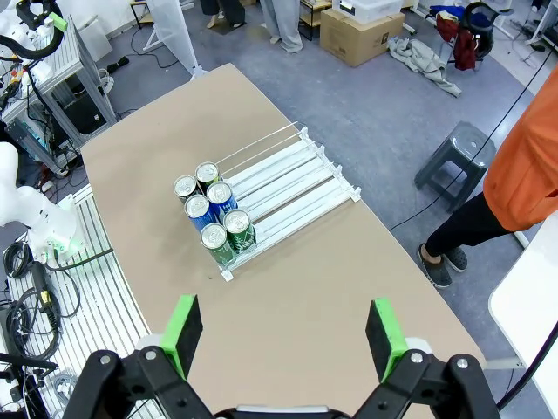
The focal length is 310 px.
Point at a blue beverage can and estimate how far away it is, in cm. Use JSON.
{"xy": [220, 192], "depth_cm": 62.5}
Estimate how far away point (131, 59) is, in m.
2.39
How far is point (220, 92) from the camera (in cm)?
94.0
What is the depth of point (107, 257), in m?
0.86
